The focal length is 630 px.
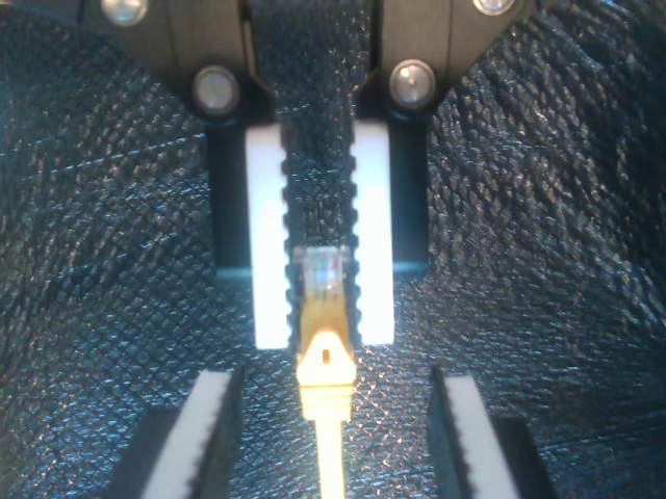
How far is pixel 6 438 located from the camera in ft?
1.393

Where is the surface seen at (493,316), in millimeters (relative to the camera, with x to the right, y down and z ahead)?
(107, 49, 444)

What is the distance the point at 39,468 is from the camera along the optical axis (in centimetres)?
42.4

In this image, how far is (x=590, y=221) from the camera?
1.488 ft

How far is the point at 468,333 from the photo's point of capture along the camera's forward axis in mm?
442

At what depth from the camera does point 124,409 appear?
0.428 meters

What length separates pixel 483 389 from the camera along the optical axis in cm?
43.9

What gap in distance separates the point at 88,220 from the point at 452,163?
0.835ft

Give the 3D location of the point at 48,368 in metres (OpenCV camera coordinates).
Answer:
(-0.196, 0.082, 0.429)

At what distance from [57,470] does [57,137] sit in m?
0.224

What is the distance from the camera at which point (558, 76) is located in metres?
0.460

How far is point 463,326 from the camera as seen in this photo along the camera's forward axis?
1.452ft

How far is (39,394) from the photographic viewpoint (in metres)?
0.428

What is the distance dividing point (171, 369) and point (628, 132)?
363 mm

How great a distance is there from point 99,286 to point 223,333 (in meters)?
0.090

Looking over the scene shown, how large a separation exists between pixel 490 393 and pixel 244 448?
0.172 meters

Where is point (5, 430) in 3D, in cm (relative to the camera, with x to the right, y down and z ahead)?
(-22.3, 12.3, 42.5)

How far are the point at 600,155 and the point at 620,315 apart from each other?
0.377 feet
